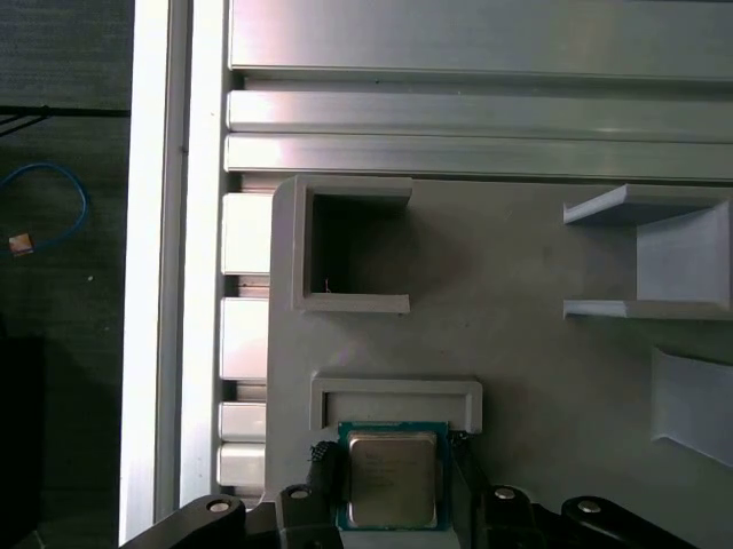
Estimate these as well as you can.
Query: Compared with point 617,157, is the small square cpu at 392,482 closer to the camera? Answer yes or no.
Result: yes
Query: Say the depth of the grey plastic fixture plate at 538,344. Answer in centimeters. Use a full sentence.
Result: The grey plastic fixture plate at 538,344 lies at roughly 16.6 cm from the camera.
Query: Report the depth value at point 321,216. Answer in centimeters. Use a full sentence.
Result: In this image, the depth of point 321,216 is roughly 14.7 cm.
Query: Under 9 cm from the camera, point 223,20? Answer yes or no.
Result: no
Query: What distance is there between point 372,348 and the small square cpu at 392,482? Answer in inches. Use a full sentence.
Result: The Euclidean distance from point 372,348 to the small square cpu at 392,482 measures 1.8 in.
